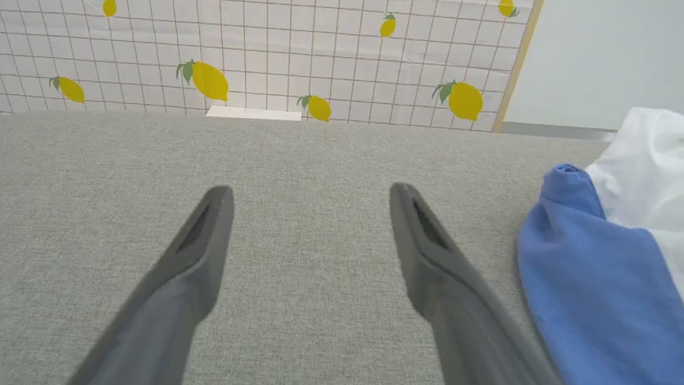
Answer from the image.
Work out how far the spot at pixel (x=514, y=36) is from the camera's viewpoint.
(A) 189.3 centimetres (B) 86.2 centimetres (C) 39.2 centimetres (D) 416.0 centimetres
B
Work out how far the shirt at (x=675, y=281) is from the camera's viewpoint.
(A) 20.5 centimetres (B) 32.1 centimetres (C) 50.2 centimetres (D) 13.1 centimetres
A
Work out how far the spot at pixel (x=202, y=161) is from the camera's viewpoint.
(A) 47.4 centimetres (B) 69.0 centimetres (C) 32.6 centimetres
C
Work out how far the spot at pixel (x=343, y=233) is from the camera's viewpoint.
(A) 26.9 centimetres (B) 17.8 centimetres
A
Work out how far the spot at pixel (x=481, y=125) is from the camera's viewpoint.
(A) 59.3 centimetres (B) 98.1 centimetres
B
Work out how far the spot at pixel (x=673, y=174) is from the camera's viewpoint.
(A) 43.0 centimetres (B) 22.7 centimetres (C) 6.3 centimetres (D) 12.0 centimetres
B
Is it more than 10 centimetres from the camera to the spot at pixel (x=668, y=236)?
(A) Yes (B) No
A
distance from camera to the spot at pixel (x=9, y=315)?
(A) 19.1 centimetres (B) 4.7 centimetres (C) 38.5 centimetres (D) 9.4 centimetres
A
